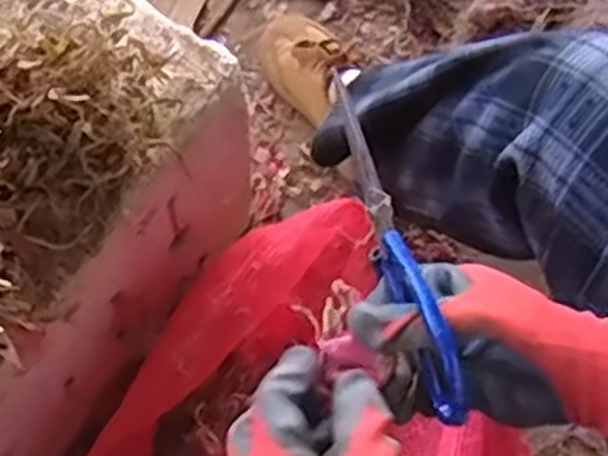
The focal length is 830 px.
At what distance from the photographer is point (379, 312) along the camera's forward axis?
16.84 inches

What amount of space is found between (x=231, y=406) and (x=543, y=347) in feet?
1.245

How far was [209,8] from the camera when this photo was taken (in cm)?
102.9

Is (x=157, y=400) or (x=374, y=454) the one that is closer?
(x=374, y=454)

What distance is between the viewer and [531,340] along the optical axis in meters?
0.407

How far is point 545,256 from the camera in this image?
21.29 inches

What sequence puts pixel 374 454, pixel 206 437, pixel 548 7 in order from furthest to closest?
pixel 548 7, pixel 206 437, pixel 374 454

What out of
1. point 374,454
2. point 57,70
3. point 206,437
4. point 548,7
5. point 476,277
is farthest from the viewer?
point 548,7

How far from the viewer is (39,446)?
0.649 metres

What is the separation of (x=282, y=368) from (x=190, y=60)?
29.0cm

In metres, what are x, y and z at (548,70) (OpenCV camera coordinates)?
(0.147, -0.095, 0.505)

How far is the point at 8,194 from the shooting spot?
48.8cm

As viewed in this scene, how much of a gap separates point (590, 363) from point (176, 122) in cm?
33.3

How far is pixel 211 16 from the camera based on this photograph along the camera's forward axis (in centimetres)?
102.5

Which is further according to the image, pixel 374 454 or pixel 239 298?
pixel 239 298

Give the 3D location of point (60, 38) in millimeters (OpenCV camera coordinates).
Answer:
(-151, -117, 507)

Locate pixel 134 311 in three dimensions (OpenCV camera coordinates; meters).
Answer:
(-0.130, 0.064, 0.631)

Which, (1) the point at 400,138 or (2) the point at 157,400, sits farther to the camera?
(1) the point at 400,138

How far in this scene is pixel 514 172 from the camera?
52.3 centimetres

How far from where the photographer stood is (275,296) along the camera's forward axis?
2.035ft

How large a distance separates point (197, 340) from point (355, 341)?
0.609ft

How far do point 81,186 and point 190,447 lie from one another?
258mm

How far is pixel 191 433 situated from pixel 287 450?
34.0 cm
